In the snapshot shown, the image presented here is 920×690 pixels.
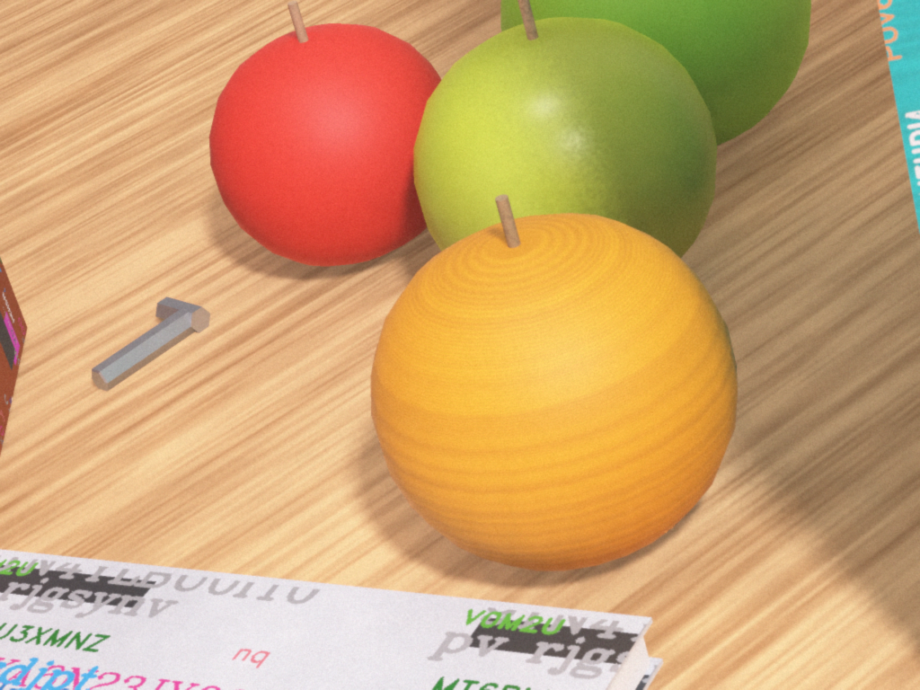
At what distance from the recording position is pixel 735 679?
17.86 inches

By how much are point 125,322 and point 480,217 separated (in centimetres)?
12.5

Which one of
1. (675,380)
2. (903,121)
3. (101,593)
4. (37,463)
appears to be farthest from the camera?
(37,463)

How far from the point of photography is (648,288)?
0.47 metres

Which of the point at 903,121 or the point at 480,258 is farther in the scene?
the point at 480,258

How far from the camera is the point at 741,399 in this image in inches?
21.05

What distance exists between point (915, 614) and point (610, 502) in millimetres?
59

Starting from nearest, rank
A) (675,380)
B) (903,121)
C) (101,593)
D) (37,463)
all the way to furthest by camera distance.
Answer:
1. (903,121)
2. (675,380)
3. (101,593)
4. (37,463)

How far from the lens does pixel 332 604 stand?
487mm

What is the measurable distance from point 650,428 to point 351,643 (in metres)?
0.07

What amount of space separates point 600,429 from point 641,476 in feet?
0.04

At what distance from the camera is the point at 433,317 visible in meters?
0.47

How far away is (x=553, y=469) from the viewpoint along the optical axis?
45.8 centimetres

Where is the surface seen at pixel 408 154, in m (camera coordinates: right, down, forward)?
(-0.012, -0.046, 0.605)

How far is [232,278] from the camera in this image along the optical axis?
2.118 ft

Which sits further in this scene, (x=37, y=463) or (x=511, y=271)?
(x=37, y=463)

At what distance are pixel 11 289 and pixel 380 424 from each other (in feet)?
0.63

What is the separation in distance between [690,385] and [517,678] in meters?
0.06

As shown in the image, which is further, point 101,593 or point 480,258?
point 101,593

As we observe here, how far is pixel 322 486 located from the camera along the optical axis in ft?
1.79

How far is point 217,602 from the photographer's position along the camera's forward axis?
498 mm

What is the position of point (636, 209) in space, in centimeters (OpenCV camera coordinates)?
(3.9, -3.0, 55.1)

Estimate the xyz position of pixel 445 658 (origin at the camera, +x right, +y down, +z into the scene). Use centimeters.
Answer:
(-0.3, 5.8, 46.3)
